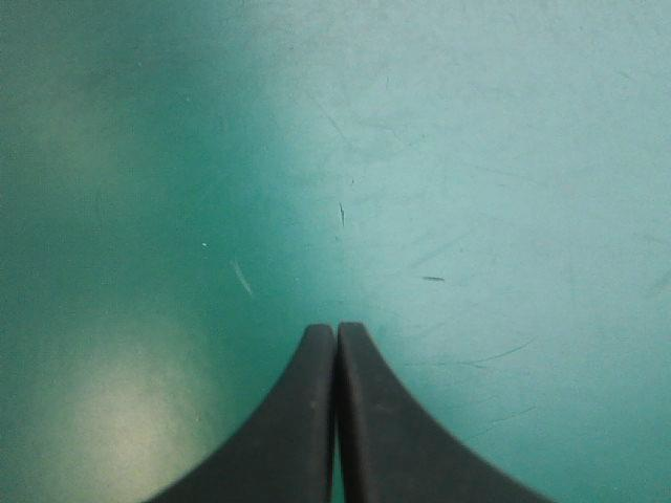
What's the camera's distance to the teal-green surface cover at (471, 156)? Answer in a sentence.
I'd estimate 24.8 cm.

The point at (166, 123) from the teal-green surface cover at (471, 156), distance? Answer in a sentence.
It's about 15.0 cm.

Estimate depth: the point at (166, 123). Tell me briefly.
Close to 25.8 cm.

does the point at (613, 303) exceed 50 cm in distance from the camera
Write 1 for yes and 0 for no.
0

